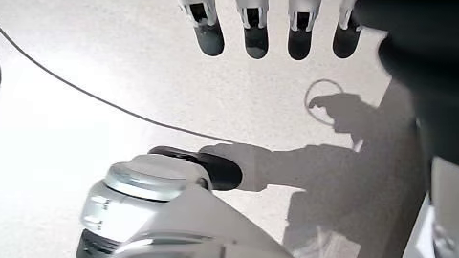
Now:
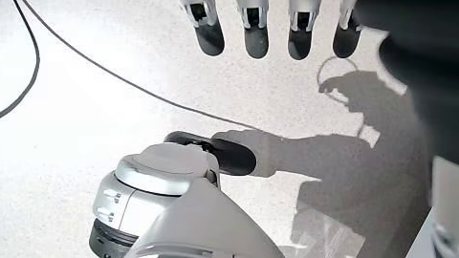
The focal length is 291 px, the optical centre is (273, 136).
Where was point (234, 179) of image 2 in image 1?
[221, 193]
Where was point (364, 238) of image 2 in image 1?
[359, 245]
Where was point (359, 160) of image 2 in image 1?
[348, 167]
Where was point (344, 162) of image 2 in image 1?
[332, 169]
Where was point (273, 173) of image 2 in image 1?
[260, 186]
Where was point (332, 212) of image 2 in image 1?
[324, 220]
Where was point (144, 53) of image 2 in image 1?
[122, 70]
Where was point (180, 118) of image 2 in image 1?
[160, 135]
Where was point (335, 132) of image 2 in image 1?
[322, 141]
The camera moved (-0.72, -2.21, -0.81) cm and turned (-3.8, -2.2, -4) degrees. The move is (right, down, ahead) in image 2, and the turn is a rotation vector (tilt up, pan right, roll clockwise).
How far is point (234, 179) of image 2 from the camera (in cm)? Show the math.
Match in image 1: (221, 193)
Lens distortion: small
Corrected for the turn = (221, 193) rotated by (3.8, 2.2, 4) degrees = (230, 170)
Parallax in y = 170 - 179 = -9 px, too small to triangulate
Depth ≈ 73.8 cm
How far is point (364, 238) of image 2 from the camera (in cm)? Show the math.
Match in image 1: (359, 245)
Lens distortion: small
Corrected for the turn = (359, 245) rotated by (3.8, 2.2, 4) degrees = (362, 231)
Parallax in y = 231 - 238 = -7 px, too small to triangulate
Depth ≈ 78.2 cm
